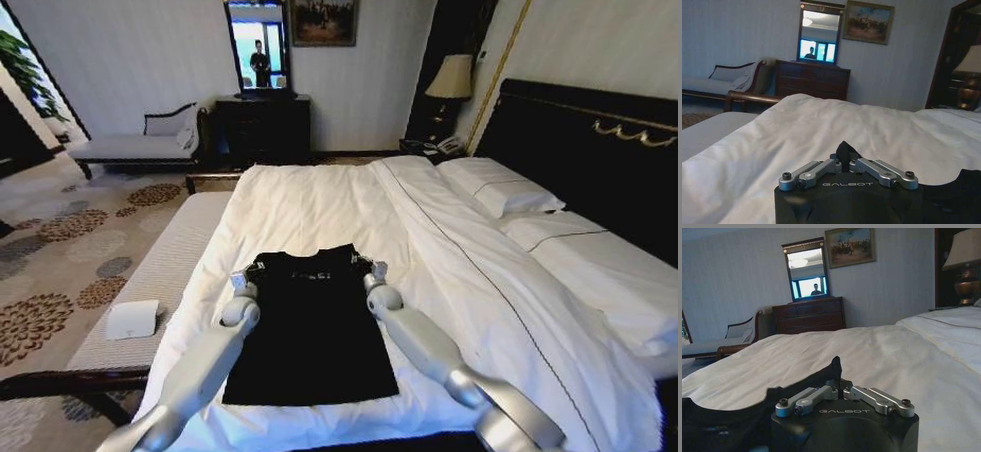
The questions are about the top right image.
Range to the surface at (787, 64)?
A) 5.03 m
B) 2.80 m
B
camera to the surface at (695, 206) longer than camera to the surface at (797, 34)?
A) Yes
B) No
B
The dark wooden dresser at (812, 81) is less than 1.8 m from camera, true?
A) Yes
B) No
B
is the surface at (709, 106) further away than 2 m from cam
A) No
B) Yes
B
i need the depth for the surface at (949, 101)
A) 0.56 m
B) 1.77 m
C) 1.00 m
D) 3.13 m
D
Is the surface at (806, 40) less than 2 m away from where the picture was taken?
A) No
B) Yes
A
How far away from the viewer does the surface at (815, 82) sit?
A) 1.95 m
B) 2.87 m
B
how far between the dark wooden dresser at (812, 81) and the surface at (815, 82)
A) 0.08 m
B) 0.11 m
C) 0.16 m
D) 0.05 m
D
